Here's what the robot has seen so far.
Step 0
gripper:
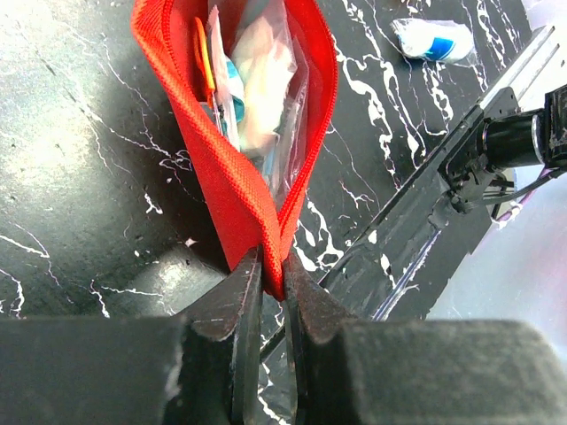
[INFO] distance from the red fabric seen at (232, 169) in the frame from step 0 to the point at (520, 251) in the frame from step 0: 51 centimetres
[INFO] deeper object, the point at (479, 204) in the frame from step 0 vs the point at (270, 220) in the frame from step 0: The point at (479, 204) in the frame from step 0
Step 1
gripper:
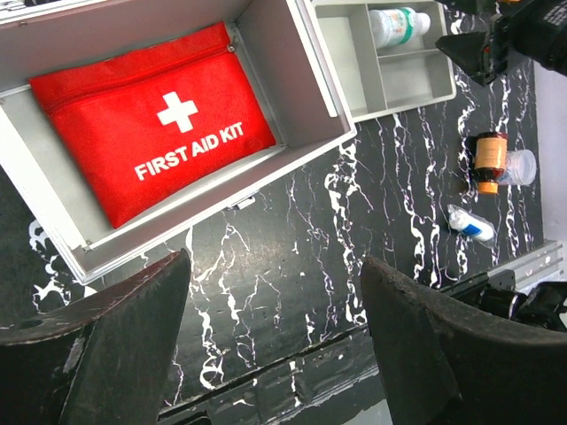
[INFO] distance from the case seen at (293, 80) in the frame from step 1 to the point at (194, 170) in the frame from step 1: 13 centimetres
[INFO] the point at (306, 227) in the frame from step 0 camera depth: 28 centimetres
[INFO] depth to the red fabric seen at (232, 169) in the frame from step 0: 12 centimetres
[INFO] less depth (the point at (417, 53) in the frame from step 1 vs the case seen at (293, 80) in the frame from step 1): The case seen at (293, 80) in the frame from step 1
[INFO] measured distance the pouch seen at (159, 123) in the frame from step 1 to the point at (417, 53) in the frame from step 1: 39 centimetres
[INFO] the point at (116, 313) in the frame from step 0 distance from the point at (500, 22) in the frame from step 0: 57 centimetres
